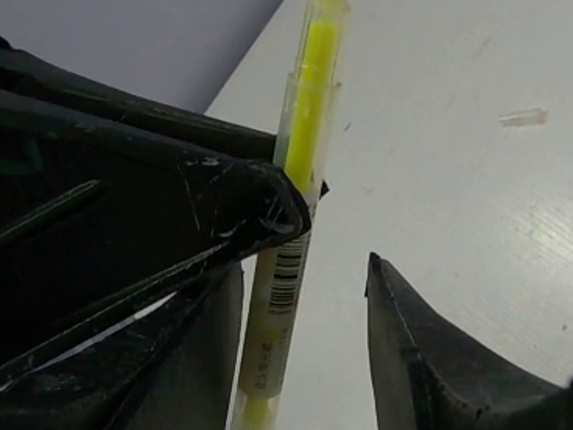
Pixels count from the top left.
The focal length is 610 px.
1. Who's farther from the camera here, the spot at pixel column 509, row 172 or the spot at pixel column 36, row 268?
The spot at pixel column 509, row 172
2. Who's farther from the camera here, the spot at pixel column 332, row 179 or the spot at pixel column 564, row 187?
The spot at pixel column 332, row 179
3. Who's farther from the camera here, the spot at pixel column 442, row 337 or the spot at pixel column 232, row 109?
The spot at pixel column 232, row 109
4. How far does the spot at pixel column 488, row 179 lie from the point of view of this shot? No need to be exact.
Roughly 46 cm
